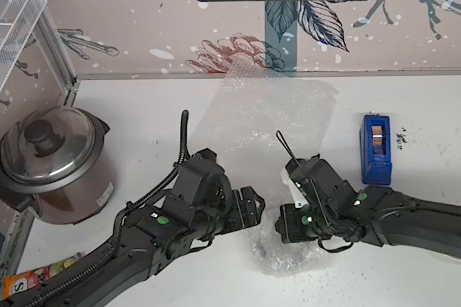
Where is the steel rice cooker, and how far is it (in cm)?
(54, 163), 86.6 cm
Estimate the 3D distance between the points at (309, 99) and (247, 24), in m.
0.249
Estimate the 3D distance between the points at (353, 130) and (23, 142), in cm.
72.1
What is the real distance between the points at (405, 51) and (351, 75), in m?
0.157
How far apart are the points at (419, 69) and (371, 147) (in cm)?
38.5
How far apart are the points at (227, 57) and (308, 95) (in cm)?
24.6
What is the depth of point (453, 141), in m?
1.103
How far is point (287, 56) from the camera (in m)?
1.243
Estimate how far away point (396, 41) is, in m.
1.210
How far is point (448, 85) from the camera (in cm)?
123.5
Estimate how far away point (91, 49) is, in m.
1.217
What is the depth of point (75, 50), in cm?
121.9
